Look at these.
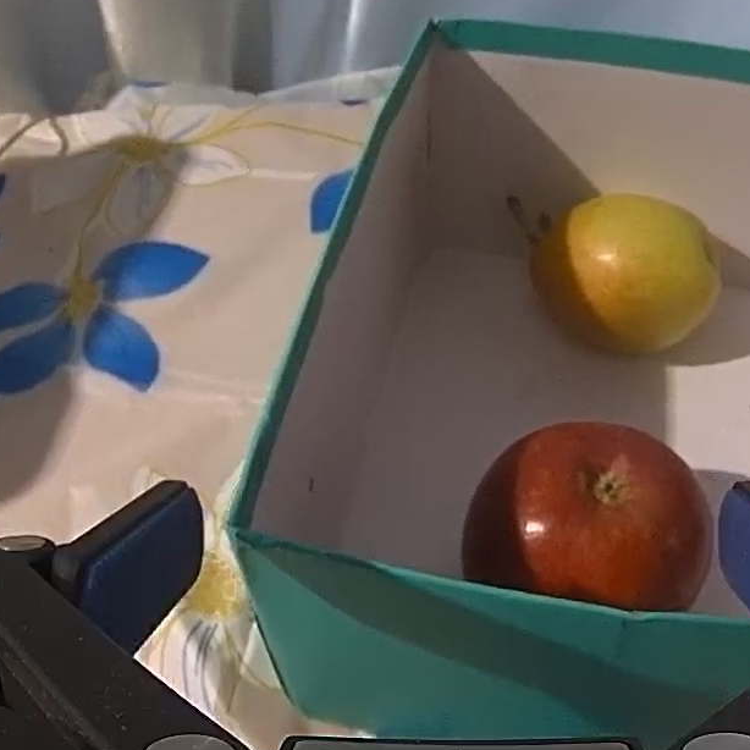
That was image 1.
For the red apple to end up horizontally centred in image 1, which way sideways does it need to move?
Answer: left
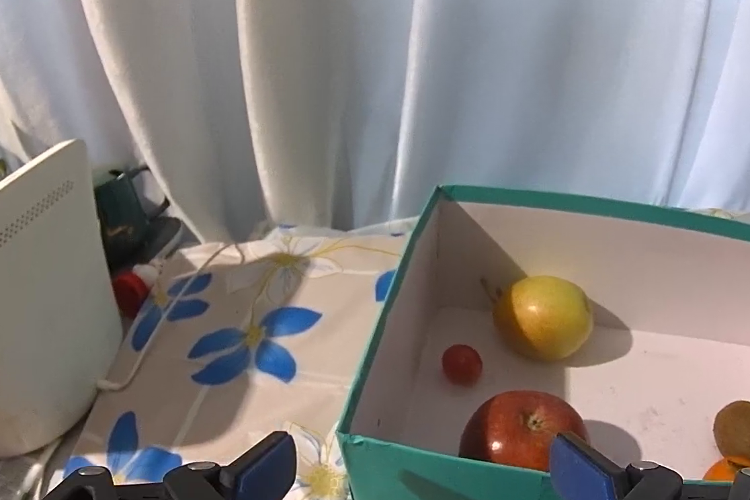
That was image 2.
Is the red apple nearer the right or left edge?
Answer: right
